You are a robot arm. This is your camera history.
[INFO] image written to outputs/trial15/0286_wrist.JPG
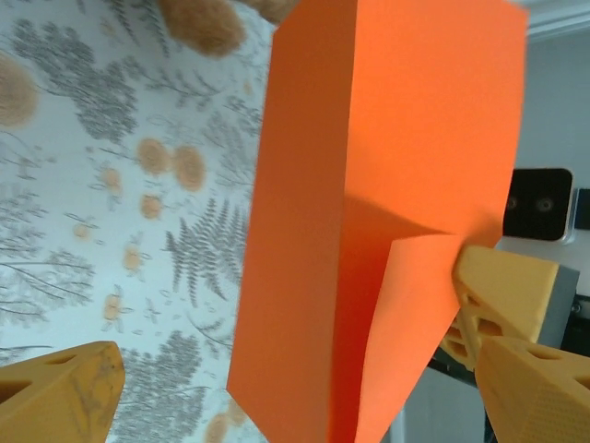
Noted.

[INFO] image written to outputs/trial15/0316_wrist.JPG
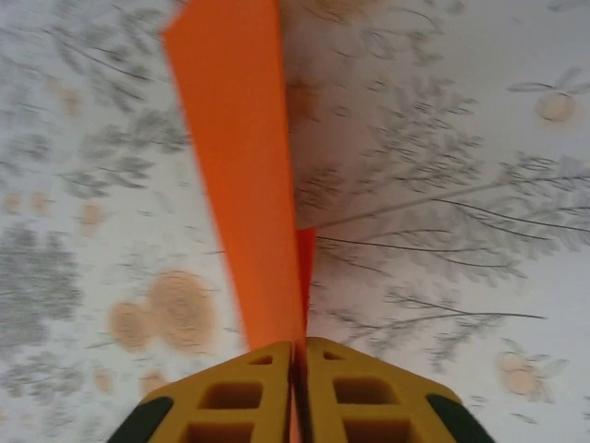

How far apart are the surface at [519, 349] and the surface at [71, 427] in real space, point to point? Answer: 28.0 cm
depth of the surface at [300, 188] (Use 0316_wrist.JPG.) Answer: 15.2 cm
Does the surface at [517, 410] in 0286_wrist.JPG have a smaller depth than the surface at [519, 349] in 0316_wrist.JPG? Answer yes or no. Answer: Yes
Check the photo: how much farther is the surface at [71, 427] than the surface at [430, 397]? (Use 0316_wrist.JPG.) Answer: 18.6 cm
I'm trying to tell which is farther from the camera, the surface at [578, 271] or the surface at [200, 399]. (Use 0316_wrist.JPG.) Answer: The surface at [578, 271]
